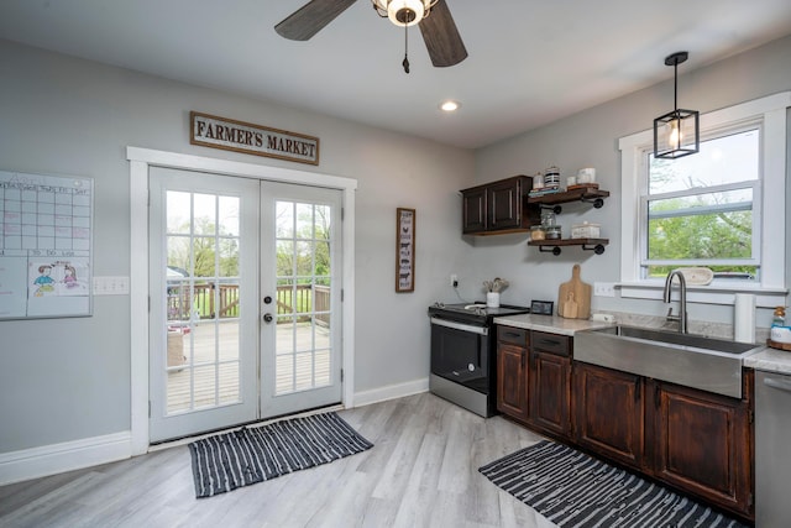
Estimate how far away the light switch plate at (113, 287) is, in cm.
255.1
